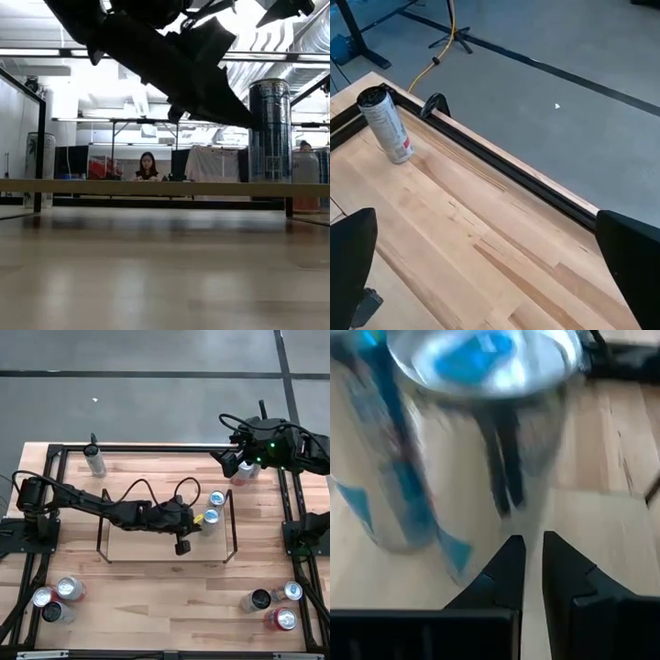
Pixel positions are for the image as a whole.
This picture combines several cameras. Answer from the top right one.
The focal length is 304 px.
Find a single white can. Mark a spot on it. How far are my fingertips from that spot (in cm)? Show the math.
Where the fingertips would meet: pixel (494, 220), depth: about 10.9 cm
Single white can: pixel (385, 126), depth: about 55.2 cm
Ahead = object depth - fingertip depth = 55.2 - 10.9 = 44.3 cm
Right of the fingertips: about -15.5 cm
Down from the fingertips: about -9.7 cm
Total distance = sqrt(ahead^2 + right^2 + down^2) = sqrt(44.3^2 + (-15.5)^2 + (-9.7)^2) = 47.9 cm
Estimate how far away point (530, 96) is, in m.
2.008
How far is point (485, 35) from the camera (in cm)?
259.5
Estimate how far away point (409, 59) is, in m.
2.539
